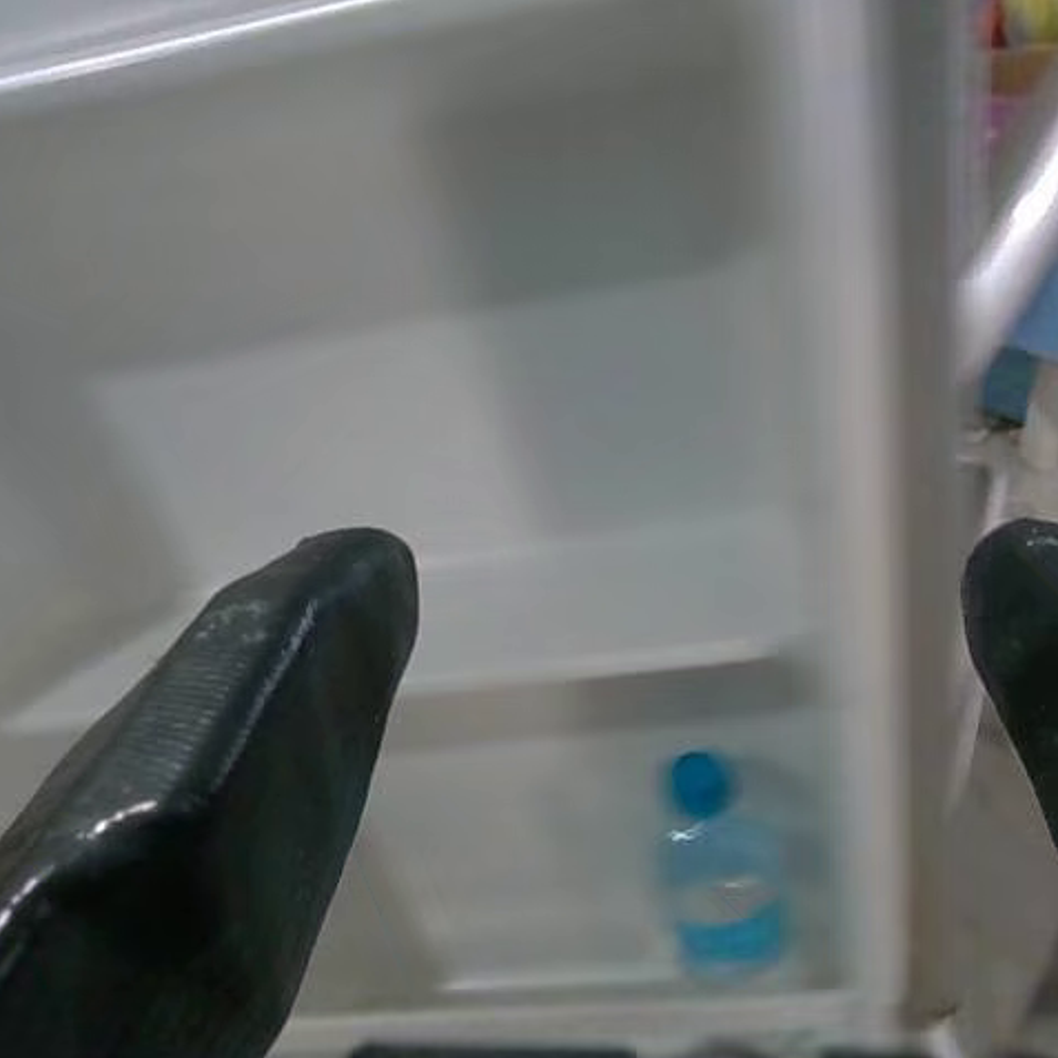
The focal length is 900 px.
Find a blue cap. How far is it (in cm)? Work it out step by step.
Location: (704, 781)
Edges: (702, 753), (702, 817)
Size in the image = 817 - 753 = 64 px
Real size: about 3.1 cm
Distance = focal length * real size / size in the image = 900 * 3.1 / 64 = 43.6 cm
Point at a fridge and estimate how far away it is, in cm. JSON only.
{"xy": [664, 400], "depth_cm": 33.5}
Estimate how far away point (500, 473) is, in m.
0.359
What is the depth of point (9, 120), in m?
0.226
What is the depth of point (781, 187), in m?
0.257
